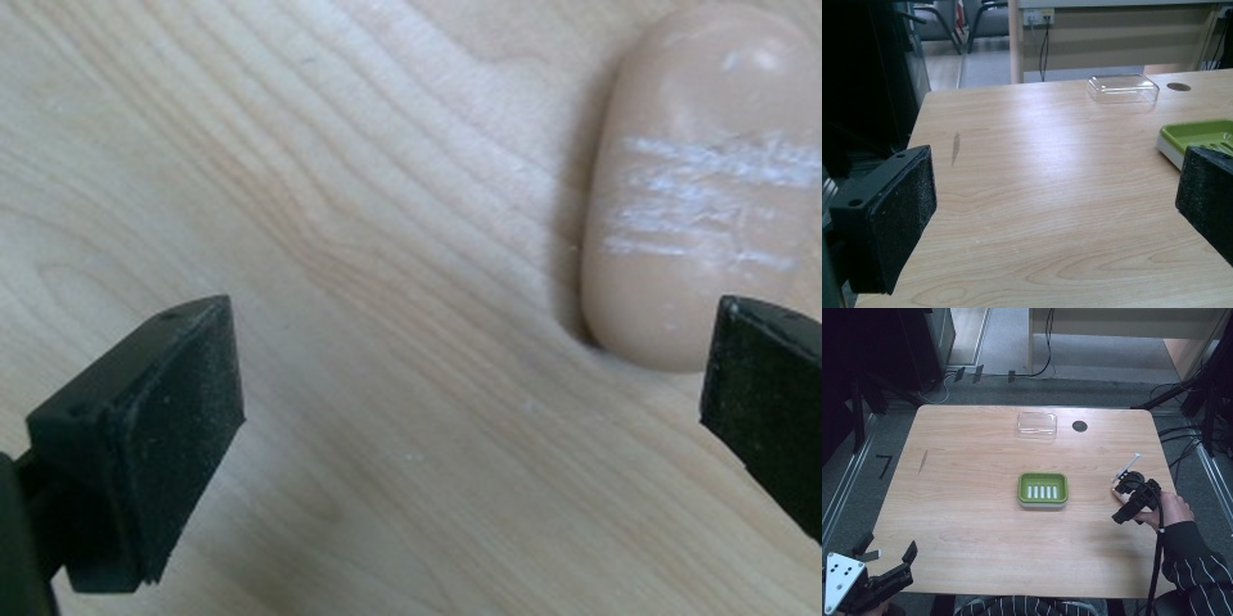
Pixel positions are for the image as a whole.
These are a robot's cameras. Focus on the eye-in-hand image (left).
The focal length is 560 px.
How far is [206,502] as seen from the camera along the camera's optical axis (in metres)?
0.161

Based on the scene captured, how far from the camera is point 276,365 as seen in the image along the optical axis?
155mm

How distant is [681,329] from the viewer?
0.133 m

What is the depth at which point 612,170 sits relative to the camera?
5.18 inches

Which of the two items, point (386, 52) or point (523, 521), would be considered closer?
point (386, 52)

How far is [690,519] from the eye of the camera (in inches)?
6.68

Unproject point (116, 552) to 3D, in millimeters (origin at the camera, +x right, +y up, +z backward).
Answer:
(-34, -28, -66)

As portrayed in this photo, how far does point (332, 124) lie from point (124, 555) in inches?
4.37

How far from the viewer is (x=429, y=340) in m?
0.156

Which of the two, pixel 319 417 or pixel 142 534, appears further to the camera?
pixel 319 417

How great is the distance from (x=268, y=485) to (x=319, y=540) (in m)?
0.022

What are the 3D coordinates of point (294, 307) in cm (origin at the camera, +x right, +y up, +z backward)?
(-3.1, 0.0, -15.3)

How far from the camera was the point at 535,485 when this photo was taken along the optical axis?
6.51 inches

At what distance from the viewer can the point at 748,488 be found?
0.169 meters

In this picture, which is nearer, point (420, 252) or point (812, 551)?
point (420, 252)

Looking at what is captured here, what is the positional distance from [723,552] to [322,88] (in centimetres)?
18.4

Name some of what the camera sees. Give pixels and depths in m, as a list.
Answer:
- soap bar (705, 194): 0.127 m

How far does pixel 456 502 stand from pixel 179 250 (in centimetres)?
10.5
